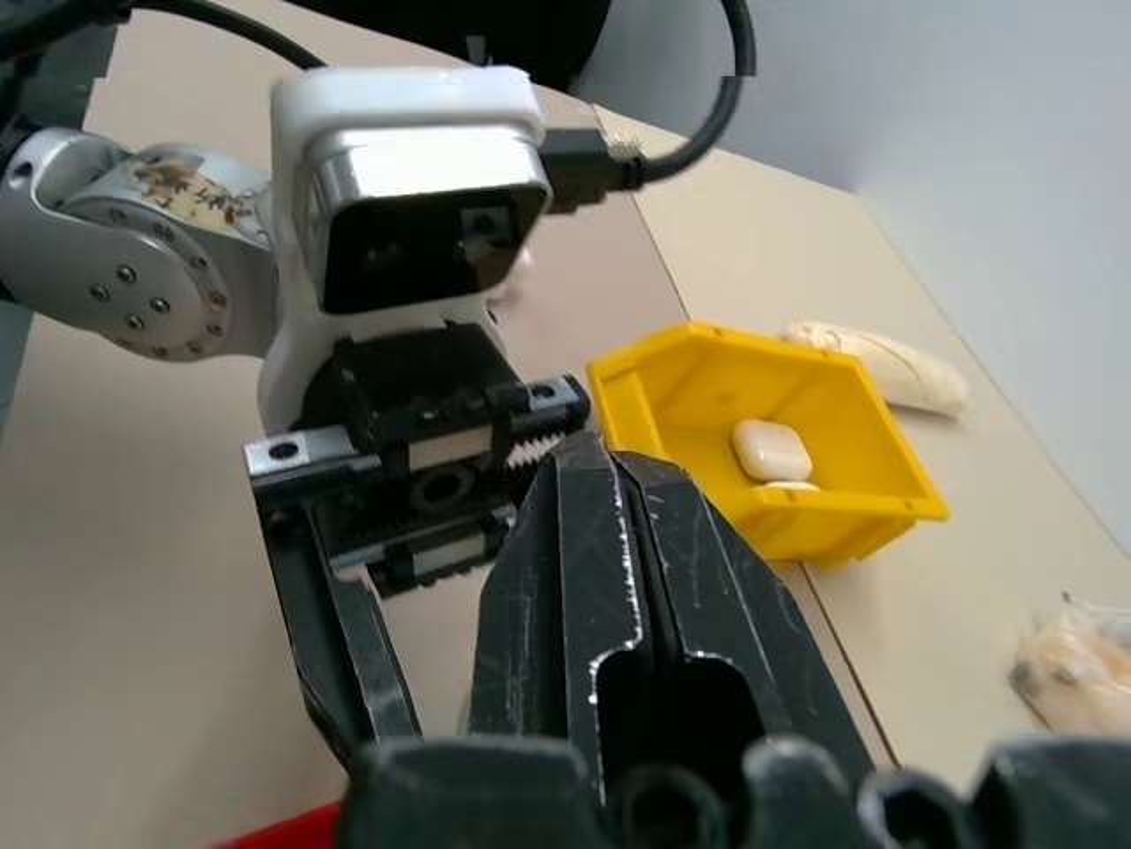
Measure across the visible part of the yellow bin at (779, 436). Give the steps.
Physical size ≈ 17.2 cm
Edge pixels: (643, 338), (907, 528)
Size in pixels = √((907 − 643)² + (528 − 338)²) = 325 px
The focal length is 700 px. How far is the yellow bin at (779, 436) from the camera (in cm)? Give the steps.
Depth = focal length × physical size ÷ size in pixels = 700 × 17.2 ÷ 325 = 37.0 cm
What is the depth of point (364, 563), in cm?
14.2
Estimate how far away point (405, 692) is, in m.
0.124
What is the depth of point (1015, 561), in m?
0.499
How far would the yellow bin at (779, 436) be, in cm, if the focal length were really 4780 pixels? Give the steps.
Depth = focal length × physical size ÷ size in pixels = 4780 × 17.2 ÷ 325 = 253.0 cm
